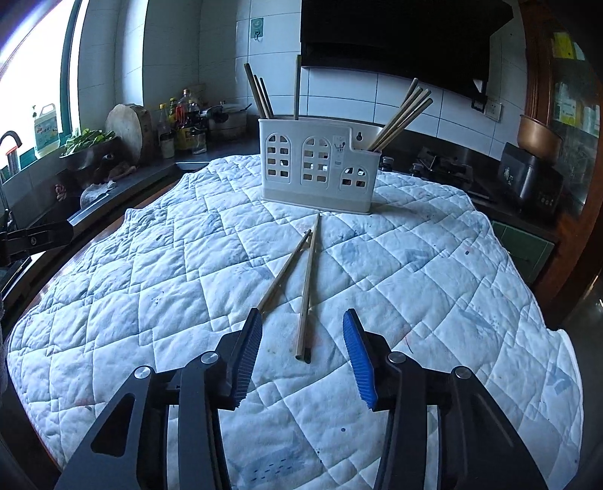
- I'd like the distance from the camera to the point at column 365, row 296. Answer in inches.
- Roughly 9.0 inches.
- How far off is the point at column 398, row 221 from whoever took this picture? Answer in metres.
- Roughly 0.356 metres.
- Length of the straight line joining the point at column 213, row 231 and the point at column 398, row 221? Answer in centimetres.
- Roughly 28.9 centimetres.
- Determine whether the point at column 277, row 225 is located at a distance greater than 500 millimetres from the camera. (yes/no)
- No.
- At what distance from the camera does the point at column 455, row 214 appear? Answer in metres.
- Roughly 0.402 metres.
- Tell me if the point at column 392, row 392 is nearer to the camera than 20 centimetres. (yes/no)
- Yes.
